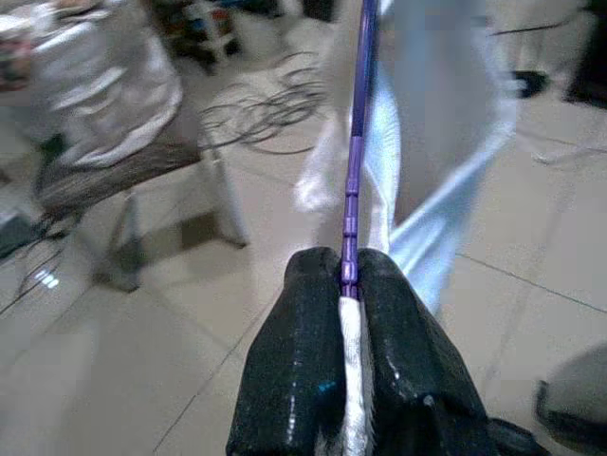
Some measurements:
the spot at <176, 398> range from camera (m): 0.898
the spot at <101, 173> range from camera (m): 0.851
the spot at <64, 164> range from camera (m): 0.852
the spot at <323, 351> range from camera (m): 0.061
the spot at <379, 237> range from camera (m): 0.111
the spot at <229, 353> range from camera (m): 0.944
